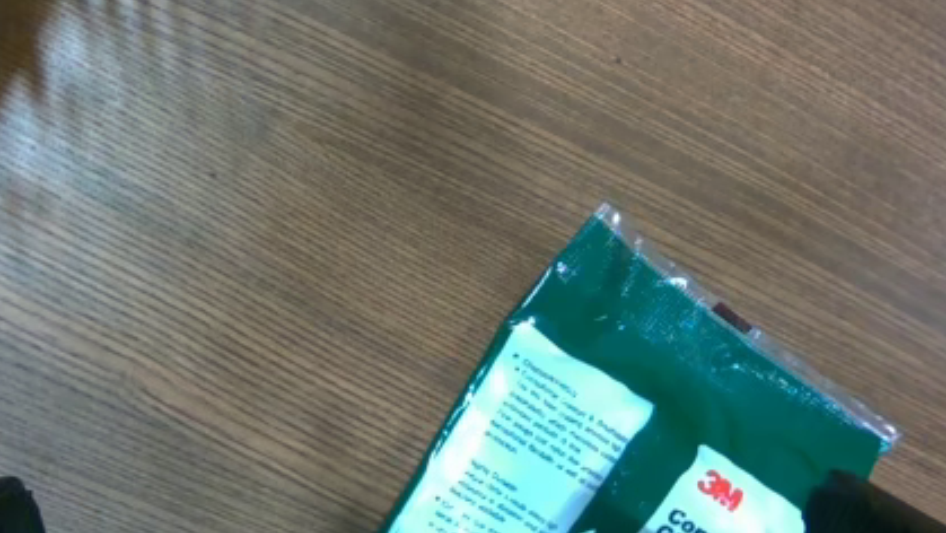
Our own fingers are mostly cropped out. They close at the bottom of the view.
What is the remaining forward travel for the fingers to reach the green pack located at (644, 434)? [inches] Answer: 4.6
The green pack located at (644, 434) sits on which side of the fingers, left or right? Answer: right
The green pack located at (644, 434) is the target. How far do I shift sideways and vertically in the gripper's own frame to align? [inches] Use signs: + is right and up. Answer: 2.8, -3.2
